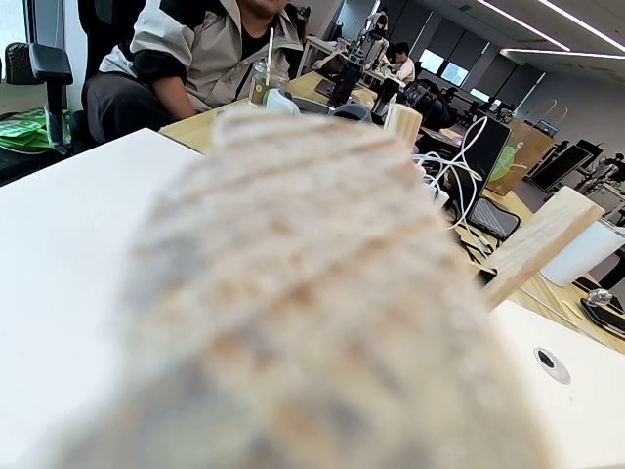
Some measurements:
**Give the range difference of point (88,276) relative to point (36,367).**
7 centimeters

**Which one is deeper in the image, point (485,209) or point (545,280)?**
point (485,209)

**Please report the distance between the lens and point (55,137).**
105 centimeters

**Depth estimate for point (482,204), please.**
99 centimeters

**What's the depth of point (508,283) in this frame?**
30 centimeters

